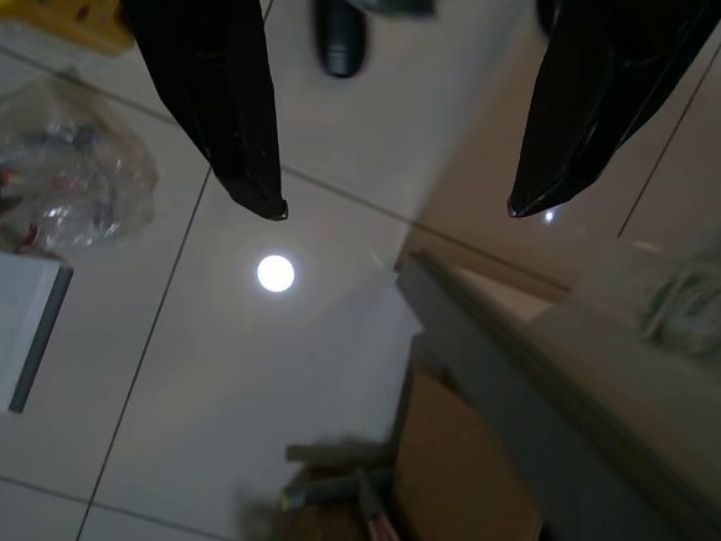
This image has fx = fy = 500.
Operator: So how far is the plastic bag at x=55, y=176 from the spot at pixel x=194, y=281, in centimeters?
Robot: 21.7 centimeters
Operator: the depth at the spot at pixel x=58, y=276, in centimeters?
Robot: 66.3 centimeters
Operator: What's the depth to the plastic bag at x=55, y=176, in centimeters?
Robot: 61.4 centimeters
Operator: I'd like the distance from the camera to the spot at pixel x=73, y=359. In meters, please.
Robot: 0.696 meters
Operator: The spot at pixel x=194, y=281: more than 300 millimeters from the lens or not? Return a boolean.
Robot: True
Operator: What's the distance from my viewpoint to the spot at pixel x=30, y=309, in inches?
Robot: 26.4 inches
